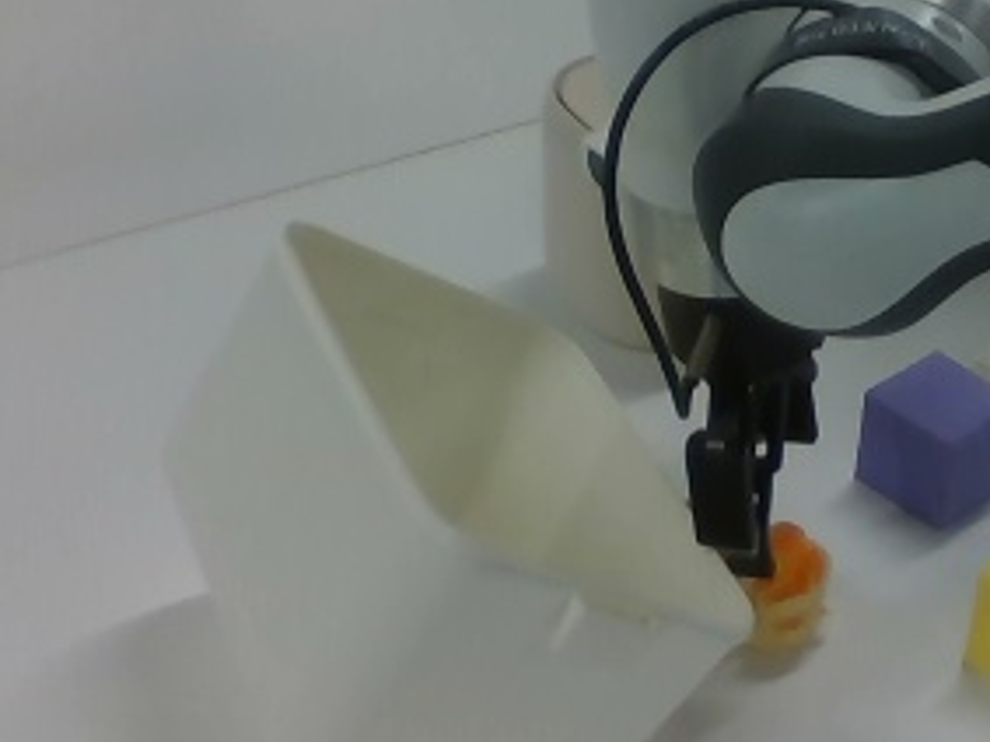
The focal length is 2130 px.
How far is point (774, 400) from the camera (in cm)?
96.8
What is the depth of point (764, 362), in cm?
93.3
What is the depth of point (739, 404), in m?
0.947
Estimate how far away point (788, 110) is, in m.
0.751
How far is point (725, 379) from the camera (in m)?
0.940
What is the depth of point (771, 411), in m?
0.968
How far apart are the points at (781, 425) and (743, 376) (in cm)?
4.3
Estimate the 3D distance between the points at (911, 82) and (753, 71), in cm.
9.1
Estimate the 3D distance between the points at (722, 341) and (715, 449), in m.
0.048
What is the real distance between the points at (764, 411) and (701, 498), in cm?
4.9
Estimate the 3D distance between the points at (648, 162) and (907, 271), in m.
0.166
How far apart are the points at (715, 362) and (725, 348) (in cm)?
1.1
